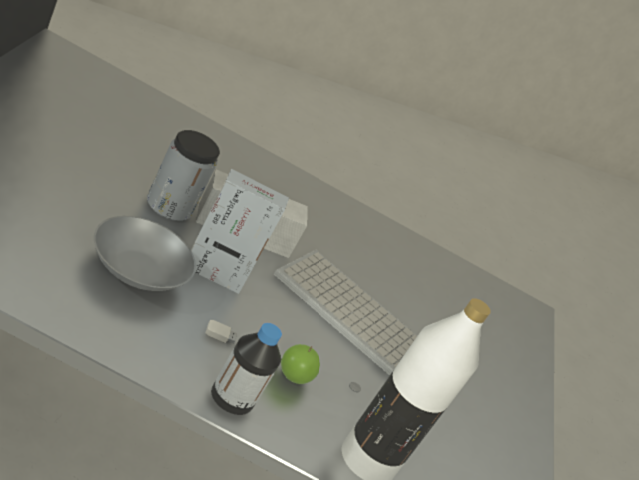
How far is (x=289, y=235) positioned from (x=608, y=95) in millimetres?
3074

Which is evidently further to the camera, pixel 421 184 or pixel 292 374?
pixel 421 184

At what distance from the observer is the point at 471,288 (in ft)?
6.369

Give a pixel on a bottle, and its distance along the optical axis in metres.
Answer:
(416,394), 1.299 metres

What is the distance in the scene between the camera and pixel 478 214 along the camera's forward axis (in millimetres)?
3702

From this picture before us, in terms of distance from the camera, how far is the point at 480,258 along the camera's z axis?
3.437m

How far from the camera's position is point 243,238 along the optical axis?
1.530m

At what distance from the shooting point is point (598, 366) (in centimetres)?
322.8

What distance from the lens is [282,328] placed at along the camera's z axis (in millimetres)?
1567

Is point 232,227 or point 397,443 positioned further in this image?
point 232,227

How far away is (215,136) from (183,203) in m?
0.343

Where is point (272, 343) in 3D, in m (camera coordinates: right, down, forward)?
(-0.064, 0.139, 1.320)

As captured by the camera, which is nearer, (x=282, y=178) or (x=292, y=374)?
(x=292, y=374)

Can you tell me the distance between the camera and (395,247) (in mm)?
1931

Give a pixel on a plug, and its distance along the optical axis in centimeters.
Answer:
[220,332], 147.2 centimeters

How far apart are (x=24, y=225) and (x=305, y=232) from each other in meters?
0.540

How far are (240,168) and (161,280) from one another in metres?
0.437

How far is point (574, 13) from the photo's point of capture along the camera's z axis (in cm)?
408.0

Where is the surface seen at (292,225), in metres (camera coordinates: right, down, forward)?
(-0.047, -0.025, 1.691)
